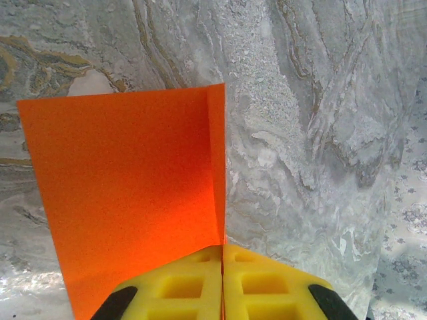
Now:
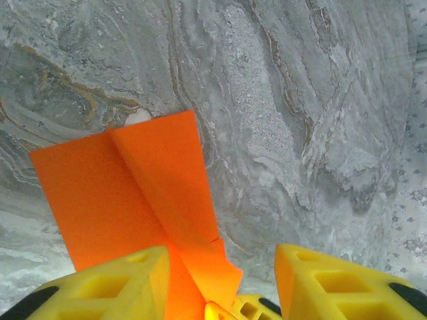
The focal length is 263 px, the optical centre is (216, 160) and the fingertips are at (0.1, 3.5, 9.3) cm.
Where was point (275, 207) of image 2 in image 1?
[277, 190]
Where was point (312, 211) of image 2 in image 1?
[316, 190]
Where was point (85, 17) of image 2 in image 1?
out of view
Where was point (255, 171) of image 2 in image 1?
[253, 149]
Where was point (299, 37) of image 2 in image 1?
out of view
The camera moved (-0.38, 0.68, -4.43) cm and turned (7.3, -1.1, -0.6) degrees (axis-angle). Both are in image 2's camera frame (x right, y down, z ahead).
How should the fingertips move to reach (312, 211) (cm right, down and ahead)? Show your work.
Same point in image 1: (316, 190)
Lens distortion: small
With the camera's turn undone = (316, 190) rotated by (-7.3, 1.1, 0.6) degrees = (324, 226)
Parallax in y = 226 - 211 = 15 px
Pixels from centre = 226 - 160 = 66 px
Depth = (focal length * move down - pixels from centre * move ahead) / parallax = (263 * 0.68 - 66 * (-4.43)) / 15 = (178.84 - (-292.38)) / 15 = 471.22 / 15 = 31.4 cm
Right of the camera = (x - centre x) * depth / focal length = (312 - 216) * 31.4 / 263 = 11.5 cm
Down from the camera = (y - centre y) * depth / focal length = (211 - 160) * 31.4 / 263 = 6.1 cm
Offset = (right, down, depth) - fingertips = (11.5, 6.1, 31.4) - (0.1, 3.5, 9.3) = (11.4, 2.6, 22.1) cm
Between the fingers? no
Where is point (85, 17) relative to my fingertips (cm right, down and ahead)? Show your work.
Same point in image 1: out of view, so can't triangulate
Depth: about 13.5 cm
Right of the camera = (x - centre x) * depth / focal length = (85 - 216) * 13.5 / 263 = -6.7 cm
Down from the camera = (y - centre y) * depth / focal length = (17 - 160) * 13.5 / 263 = -7.3 cm
Offset = (right, down, depth) - fingertips = (-6.7, -7.3, 13.5) - (0.1, 3.5, 9.3) = (-6.8, -10.8, 4.2) cm
Between the fingers? no
